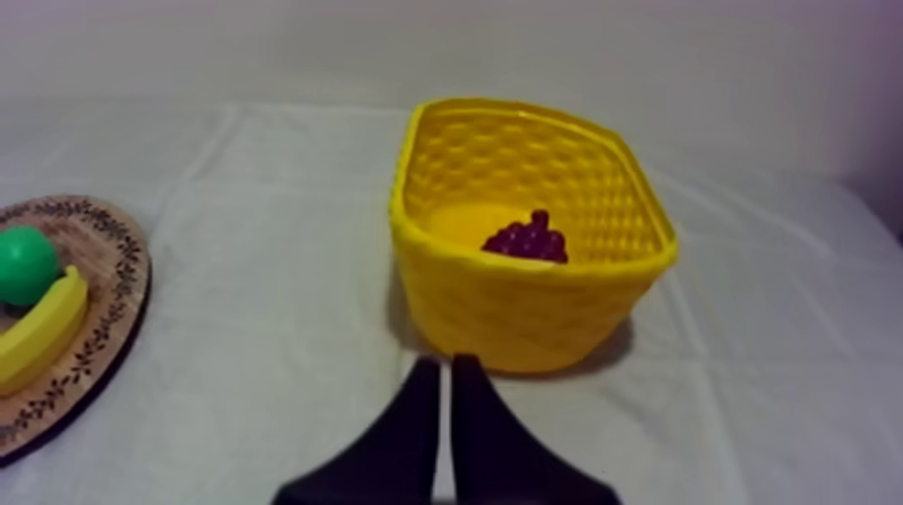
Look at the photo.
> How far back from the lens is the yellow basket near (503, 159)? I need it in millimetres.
About 468 mm
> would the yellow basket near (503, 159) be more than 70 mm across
Yes
